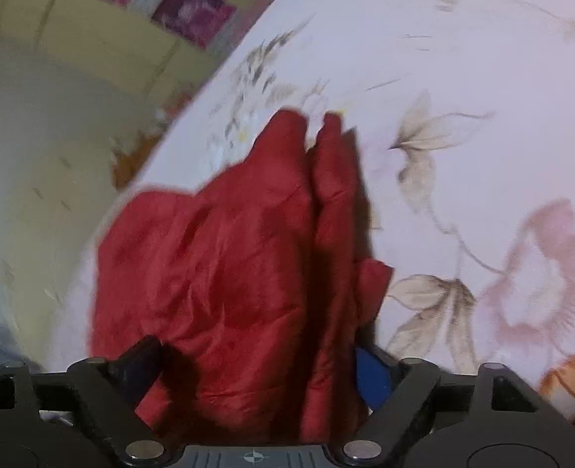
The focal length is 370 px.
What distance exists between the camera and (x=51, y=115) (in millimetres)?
1757

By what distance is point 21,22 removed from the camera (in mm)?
1661

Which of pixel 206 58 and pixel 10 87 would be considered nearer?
pixel 10 87

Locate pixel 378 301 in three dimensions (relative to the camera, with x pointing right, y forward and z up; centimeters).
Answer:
(4.5, 17.6, -3.3)

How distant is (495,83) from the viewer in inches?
6.48

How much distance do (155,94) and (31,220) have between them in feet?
4.397

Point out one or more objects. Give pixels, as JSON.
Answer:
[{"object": "jacket", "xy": [234, 268]}]

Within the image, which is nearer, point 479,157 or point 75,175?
point 479,157

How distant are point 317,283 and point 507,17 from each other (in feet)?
0.636

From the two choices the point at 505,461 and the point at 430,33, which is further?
the point at 430,33

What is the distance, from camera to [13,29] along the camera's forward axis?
5.481ft

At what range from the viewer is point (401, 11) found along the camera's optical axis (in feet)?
0.834

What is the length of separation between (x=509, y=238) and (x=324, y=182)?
0.086 metres

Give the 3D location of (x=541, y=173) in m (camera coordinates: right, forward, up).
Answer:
(0.110, 0.132, 0.027)

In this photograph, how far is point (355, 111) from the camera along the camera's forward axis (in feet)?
0.846

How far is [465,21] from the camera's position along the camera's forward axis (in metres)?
0.194

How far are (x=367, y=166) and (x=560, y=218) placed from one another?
0.418 feet

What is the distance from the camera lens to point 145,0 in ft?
5.952
